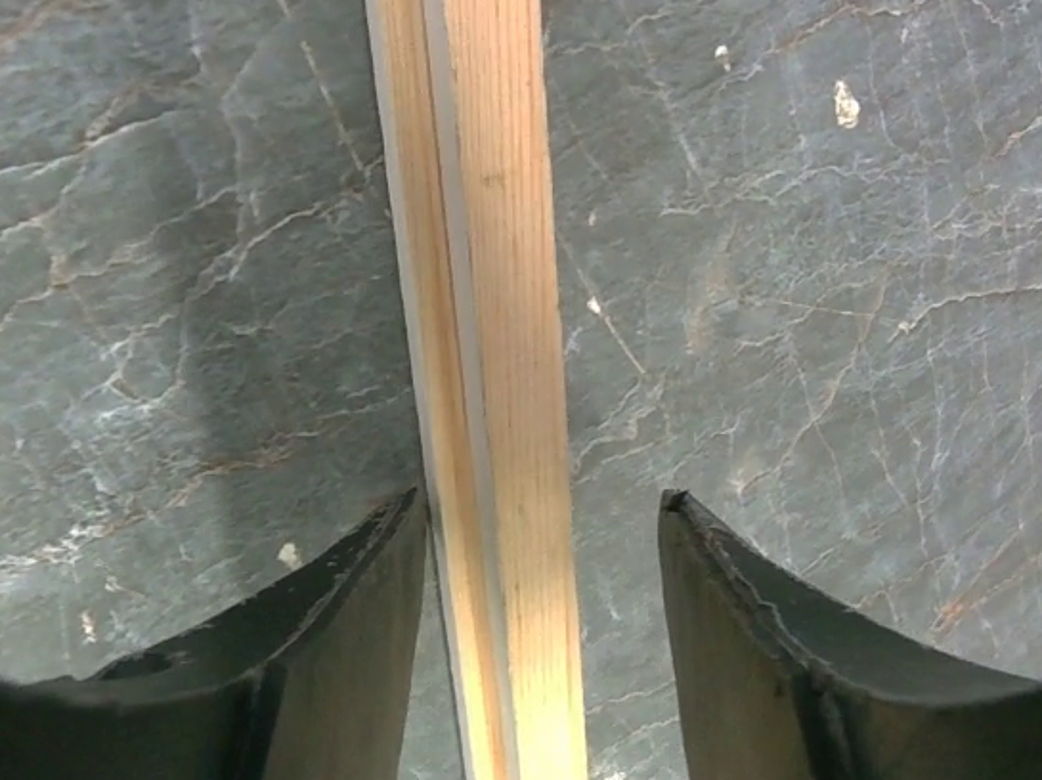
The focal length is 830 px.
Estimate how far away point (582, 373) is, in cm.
16.3
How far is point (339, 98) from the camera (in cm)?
12.8
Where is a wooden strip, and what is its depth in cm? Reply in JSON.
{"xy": [461, 100], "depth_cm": 12.5}
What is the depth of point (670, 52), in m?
0.152
